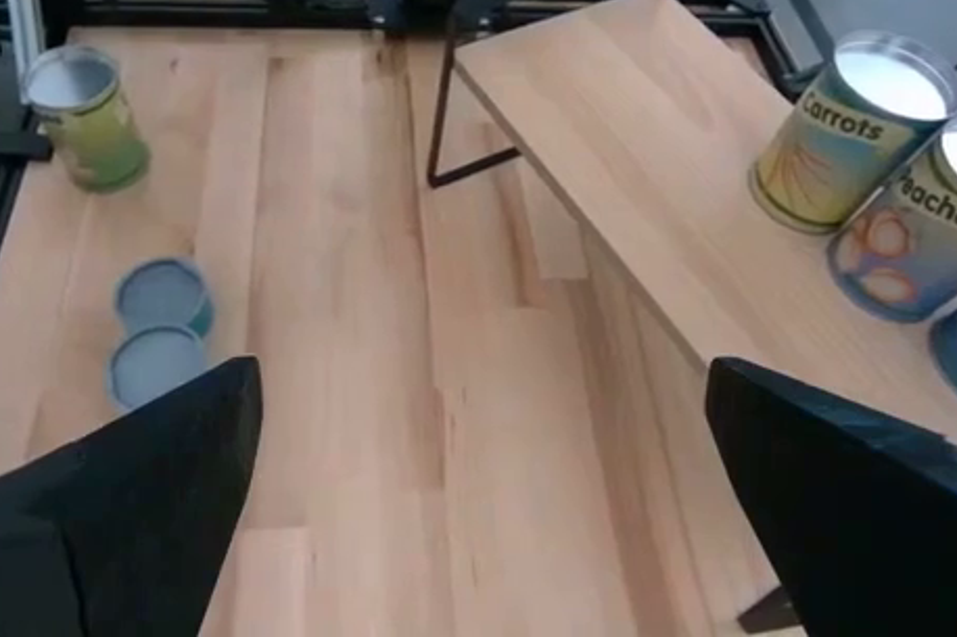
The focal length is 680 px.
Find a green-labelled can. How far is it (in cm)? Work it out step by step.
Position in the image: (72, 82)
Endpoints: (56, 49), (124, 186)
Size in the image = sqrt((124 - 56)^2 + (186 - 49)^2) = 153 px
Physical size: about 11.5 cm
Depth = focal length * physical size / size in the image = 680 * 11.5 / 153 = 51.1 cm
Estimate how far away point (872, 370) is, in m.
0.369
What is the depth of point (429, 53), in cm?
69.9
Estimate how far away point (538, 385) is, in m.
0.504
